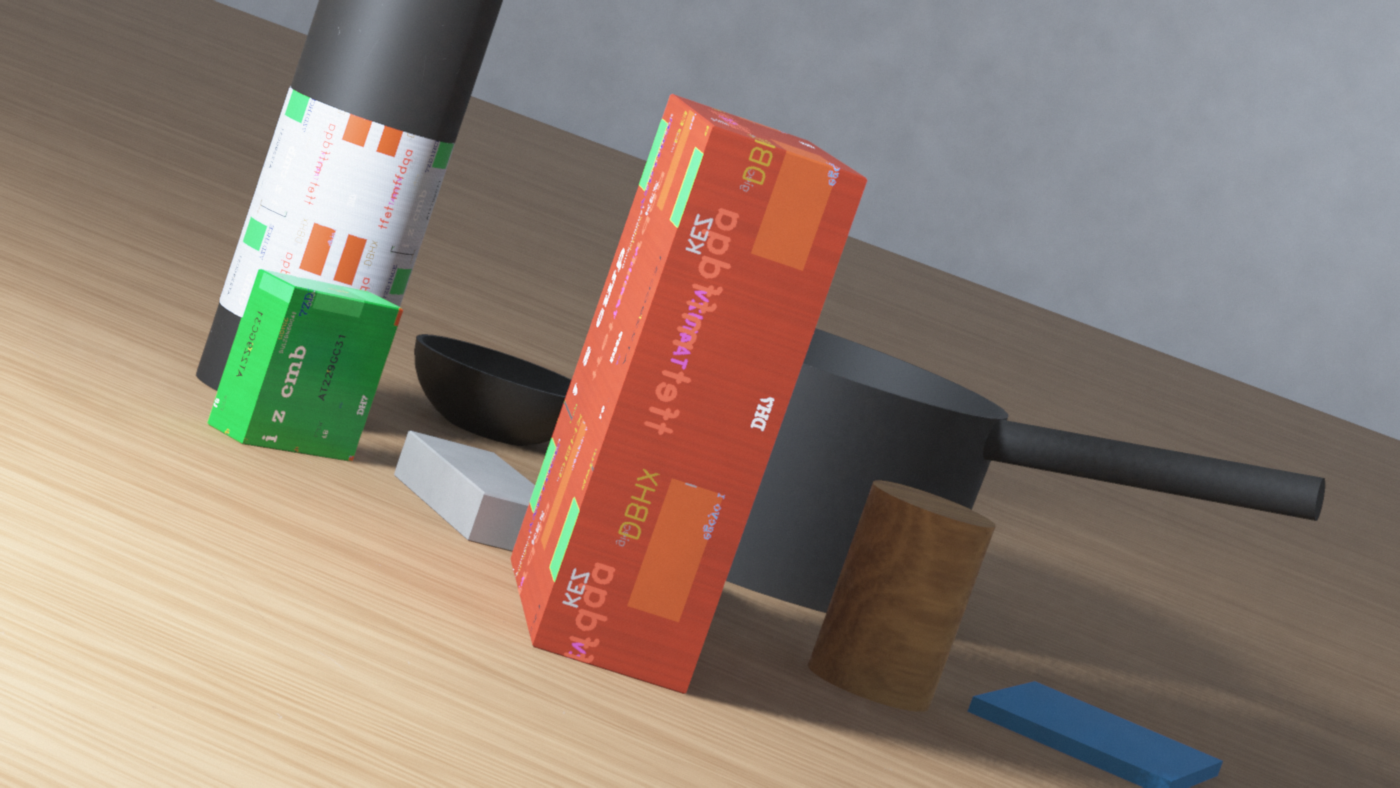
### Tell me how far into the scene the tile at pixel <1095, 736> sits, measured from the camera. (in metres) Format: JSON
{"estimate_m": 1.52}

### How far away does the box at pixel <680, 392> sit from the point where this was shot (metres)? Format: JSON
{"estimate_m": 1.32}

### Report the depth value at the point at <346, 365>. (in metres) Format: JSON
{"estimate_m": 1.57}

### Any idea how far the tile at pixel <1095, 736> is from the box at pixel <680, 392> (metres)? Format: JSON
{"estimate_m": 0.32}

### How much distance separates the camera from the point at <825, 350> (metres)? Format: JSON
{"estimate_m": 1.80}

